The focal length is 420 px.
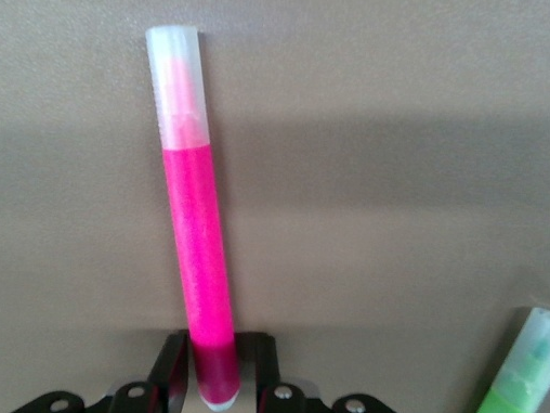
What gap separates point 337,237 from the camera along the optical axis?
14.8cm

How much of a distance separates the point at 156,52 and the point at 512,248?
0.443 feet

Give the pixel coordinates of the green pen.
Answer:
[520,402]

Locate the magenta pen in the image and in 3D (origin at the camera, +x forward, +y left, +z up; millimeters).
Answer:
(196,219), at (133, 25, -4)

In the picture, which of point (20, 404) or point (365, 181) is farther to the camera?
point (20, 404)

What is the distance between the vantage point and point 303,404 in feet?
0.37

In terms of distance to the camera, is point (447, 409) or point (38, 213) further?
point (447, 409)

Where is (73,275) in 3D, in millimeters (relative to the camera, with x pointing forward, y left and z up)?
(150, 74, -26)

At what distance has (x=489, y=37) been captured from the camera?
0.430 feet

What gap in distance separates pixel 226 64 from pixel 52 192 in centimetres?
7.5

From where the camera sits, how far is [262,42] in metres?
0.13

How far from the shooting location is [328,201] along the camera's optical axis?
144 millimetres

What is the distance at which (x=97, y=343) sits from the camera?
15.7cm

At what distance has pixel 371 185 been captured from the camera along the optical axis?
0.14m

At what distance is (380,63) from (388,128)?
20 millimetres

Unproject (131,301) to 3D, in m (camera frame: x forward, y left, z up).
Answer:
(0.153, 0.054, -0.036)

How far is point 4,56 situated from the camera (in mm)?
129

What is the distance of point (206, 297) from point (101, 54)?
0.09m

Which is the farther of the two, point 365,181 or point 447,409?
point 447,409
